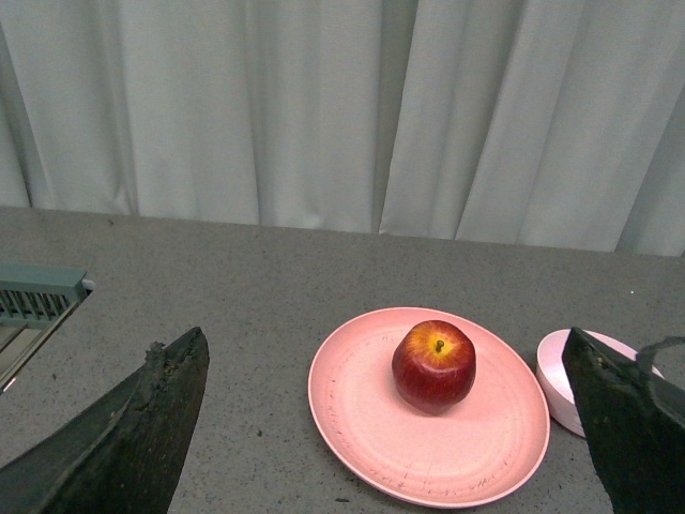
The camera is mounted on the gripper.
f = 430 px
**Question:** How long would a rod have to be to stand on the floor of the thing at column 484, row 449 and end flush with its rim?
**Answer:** Around 2.3cm

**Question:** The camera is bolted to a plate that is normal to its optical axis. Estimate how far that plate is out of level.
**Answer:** Around 57°

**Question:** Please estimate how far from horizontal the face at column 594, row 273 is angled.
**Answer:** Around 0°

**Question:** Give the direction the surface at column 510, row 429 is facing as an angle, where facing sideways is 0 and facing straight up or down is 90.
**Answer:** Around 78°

